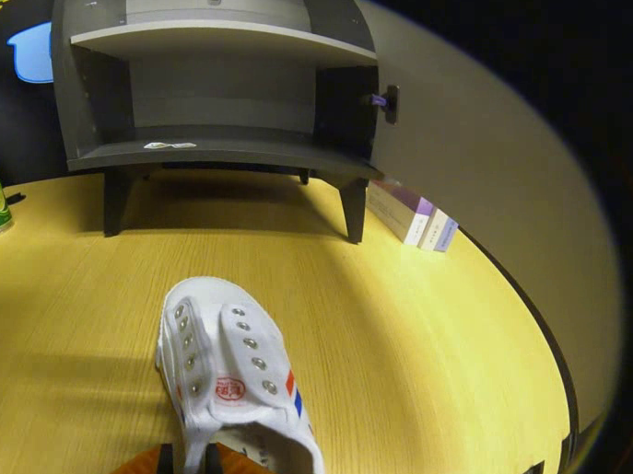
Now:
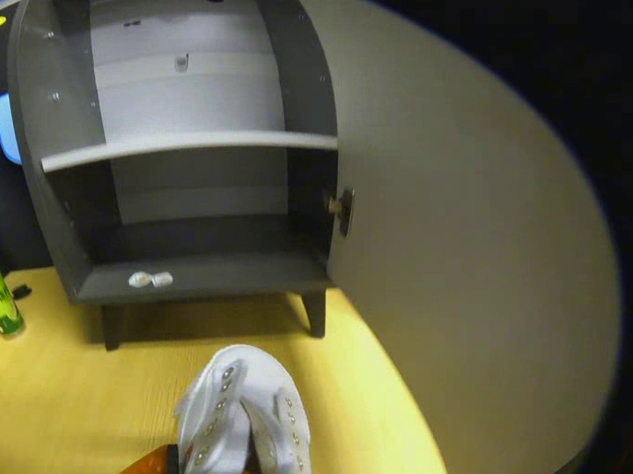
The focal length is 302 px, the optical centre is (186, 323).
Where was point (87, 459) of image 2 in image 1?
[60, 355]
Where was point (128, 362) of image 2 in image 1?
[129, 247]
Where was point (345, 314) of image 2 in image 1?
[379, 229]
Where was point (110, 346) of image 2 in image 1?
[109, 232]
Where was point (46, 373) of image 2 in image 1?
[27, 263]
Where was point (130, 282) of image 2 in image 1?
[145, 147]
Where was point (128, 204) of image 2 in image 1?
[143, 111]
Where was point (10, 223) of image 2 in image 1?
[13, 134]
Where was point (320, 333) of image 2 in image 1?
[356, 238]
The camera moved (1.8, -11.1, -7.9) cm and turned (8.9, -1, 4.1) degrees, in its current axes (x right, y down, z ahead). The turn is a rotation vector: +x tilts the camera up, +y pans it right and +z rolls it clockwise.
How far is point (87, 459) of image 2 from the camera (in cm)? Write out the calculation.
Same point in image 1: (60, 355)
Lens distortion: too large to triangulate
Depth by eye ≈ 31.3 cm
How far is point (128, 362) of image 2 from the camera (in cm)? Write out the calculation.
Same point in image 1: (129, 247)
Lens distortion: too large to triangulate
Depth by eye ≈ 44.6 cm
